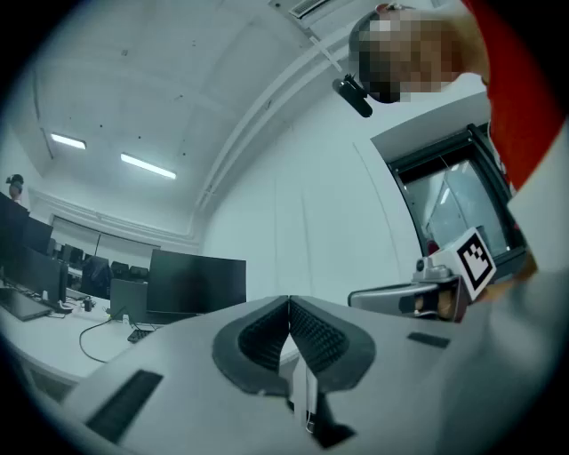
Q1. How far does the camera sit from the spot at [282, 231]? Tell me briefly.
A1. Maybe 108.6 cm.

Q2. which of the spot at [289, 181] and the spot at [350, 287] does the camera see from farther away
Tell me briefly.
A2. The spot at [289, 181].

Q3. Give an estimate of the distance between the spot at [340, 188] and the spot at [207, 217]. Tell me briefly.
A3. My estimate is 350.7 cm.

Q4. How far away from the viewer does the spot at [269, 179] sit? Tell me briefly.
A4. Estimated at 139.5 cm.

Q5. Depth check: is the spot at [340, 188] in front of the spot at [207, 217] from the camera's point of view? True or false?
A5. true

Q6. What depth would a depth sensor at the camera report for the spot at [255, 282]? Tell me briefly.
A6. 121.3 cm, roughly.

